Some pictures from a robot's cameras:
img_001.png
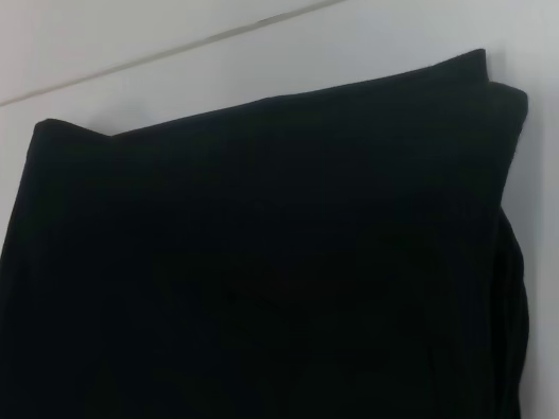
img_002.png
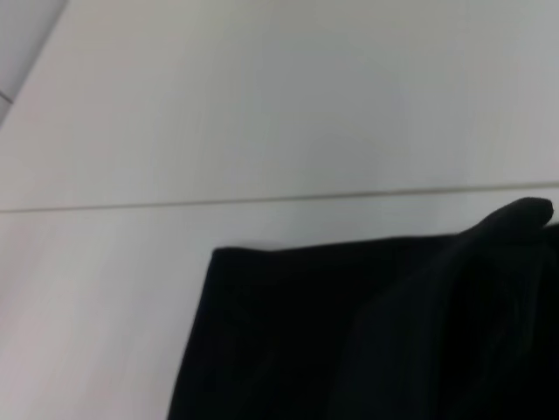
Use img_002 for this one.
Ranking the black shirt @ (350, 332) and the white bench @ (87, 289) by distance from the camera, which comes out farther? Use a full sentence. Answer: Of the black shirt @ (350, 332) and the white bench @ (87, 289), the one with the larger depth is the white bench.
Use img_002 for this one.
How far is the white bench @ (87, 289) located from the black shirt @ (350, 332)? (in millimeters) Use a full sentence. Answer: Taking depth into account, the white bench @ (87, 289) and the black shirt @ (350, 332) are 263 millimetres apart.
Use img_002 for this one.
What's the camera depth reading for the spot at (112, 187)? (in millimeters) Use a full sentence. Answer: The depth of the spot at (112, 187) is 545 millimetres.
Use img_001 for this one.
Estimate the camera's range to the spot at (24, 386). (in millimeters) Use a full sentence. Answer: The estimated depth of the spot at (24, 386) from the camera is 316 millimetres.
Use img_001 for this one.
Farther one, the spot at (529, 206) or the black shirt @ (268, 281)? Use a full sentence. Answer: Between the black shirt @ (268, 281) and the spot at (529, 206), the one that lies farther from the camera is the black shirt @ (268, 281).
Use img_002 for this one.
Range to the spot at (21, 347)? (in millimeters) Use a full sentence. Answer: The distance between the lens and the spot at (21, 347) is 488 millimetres.
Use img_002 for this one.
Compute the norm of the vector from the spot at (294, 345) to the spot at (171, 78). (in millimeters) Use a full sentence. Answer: In the real scene, the spot at (294, 345) and the spot at (171, 78) are separated by 363 millimetres, point to point.
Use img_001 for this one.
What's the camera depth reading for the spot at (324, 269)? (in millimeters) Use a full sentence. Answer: The range from the camera to the spot at (324, 269) is 259 millimetres.
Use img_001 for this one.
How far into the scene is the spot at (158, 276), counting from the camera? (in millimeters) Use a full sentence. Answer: Seen from the camera, the spot at (158, 276) lies at a depth of 302 millimetres.
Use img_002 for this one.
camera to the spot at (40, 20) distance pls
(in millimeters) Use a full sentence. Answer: From where the picture was taken, the spot at (40, 20) is about 791 millimetres away.
